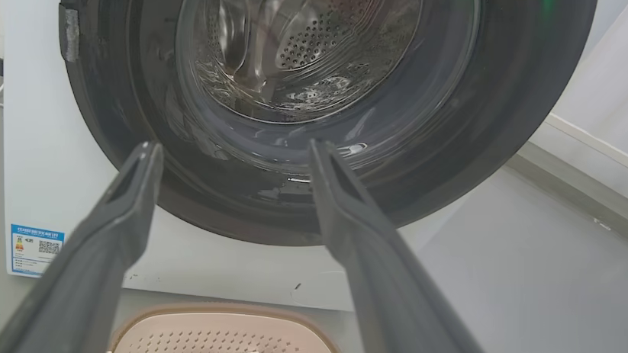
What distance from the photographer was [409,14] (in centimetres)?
41.6

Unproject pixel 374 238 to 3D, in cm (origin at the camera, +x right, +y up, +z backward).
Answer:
(1.1, -1.1, -7.6)

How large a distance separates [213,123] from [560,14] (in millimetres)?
360

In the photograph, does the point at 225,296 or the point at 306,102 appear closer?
the point at 306,102

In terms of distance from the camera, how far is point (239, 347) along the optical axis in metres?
0.555

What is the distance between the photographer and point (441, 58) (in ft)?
1.413

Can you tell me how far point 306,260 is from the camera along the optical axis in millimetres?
624

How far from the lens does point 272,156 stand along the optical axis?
46.7 centimetres

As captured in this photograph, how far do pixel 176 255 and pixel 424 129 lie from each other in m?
0.385

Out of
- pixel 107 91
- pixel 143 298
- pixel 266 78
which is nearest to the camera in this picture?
pixel 107 91

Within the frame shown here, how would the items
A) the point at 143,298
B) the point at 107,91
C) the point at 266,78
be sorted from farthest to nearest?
the point at 143,298 → the point at 266,78 → the point at 107,91

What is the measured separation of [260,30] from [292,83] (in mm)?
82

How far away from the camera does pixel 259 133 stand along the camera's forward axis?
463 millimetres

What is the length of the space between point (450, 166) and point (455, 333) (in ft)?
1.459

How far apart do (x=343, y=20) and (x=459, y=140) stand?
195 millimetres

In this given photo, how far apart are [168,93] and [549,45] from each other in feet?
1.262

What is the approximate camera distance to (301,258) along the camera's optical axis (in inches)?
24.32

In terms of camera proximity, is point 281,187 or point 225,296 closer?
point 281,187

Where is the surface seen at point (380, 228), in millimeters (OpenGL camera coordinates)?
(12, -10, -76)

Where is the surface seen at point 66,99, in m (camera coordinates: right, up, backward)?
(-0.255, 0.078, -0.342)

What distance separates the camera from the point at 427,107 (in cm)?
45.7

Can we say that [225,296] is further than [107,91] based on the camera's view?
Yes

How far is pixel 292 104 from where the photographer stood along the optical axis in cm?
47.3
